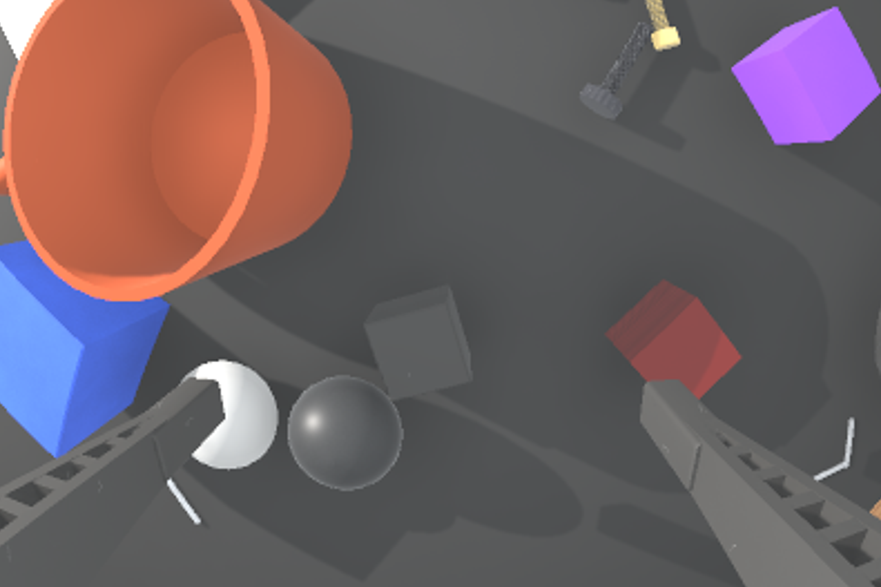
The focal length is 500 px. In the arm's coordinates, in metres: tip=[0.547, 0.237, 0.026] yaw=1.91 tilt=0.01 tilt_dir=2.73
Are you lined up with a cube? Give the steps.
Cube: pixel (418, 344)
Where the gripper would land: (433, 363)
Gap right in the image ≈ -0.004 m
Gap up in the image ≈ 0.006 m
Image right, in the arm's axes = (cos(yaw), sin(yaw)) = (cos(1.91), sin(1.91)) = (-0.333, 0.943)
Image up, in the arm's axes = (-sin(yaw), cos(yaw)) = (-0.943, -0.333)
Move = gap right × image right + gap up × image up = -0.004 × (-0.333, 0.943) + 0.006 × (-0.943, -0.333) = (-0.004, -0.006) m
New position = tip + move = (0.547, 0.237) + (-0.004, -0.006) = (0.543, 0.231) m
Length of the move = √((-0.004)² + (-0.006)²) = 0.007 m
Lined up (within 0.02 m)? 0.007 < 0.02, so yes
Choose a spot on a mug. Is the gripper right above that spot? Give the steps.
Mug: pixel (166, 128)
Where the gripper would land: (433, 363)
Gap right in the image ≈ -0.102 m
Gap up in the image ≈ 0.078 m
Image right, in the arm's axes = (cos(yaw), sin(yaw)) = (cos(1.91), sin(1.91)) = (-0.333, 0.943)
Image up, in the arm's axes = (-sin(yaw), cos(yaw)) = (-0.943, -0.333)
Move = gap right × image right + gap up × image up = -0.102 × (-0.333, 0.943) + 0.078 × (-0.943, -0.333) = (-0.040, -0.122) m
New position = tip + move = (0.547, 0.237) + (-0.040, -0.122) = (0.507, 0.115) m
Length of the move = √((-0.040)² + (-0.122)²) = 0.128 m
Lined up (within 0.02 m)? 0.128 ≥ 0.02, so no
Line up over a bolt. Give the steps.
Bolt: pixel (605, 94)
Where the gripper would land: (433, 363)
Gap right in the image ≈ 0.056 m
Gap up in the image ≈ 0.083 m
Image right, in the arm's axes = (cos(yaw), sin(yaw)) = (cos(1.91), sin(1.91)) = (-0.333, 0.943)
Image up, in the arm's axes = (-sin(yaw), cos(yaw)) = (-0.943, -0.333)
Move = gap right × image right + gap up × image up = 0.056 × (-0.333, 0.943) + 0.083 × (-0.943, -0.333) = (-0.097, 0.025) m
New position = tip + move = (0.547, 0.237) + (-0.097, 0.025) = (0.450, 0.262) m
Length of the move = √((-0.097)² + 0.025²) = 0.100 m
Lined up to begin with (within 0.02 m)? 0.100 ≥ 0.02, so no
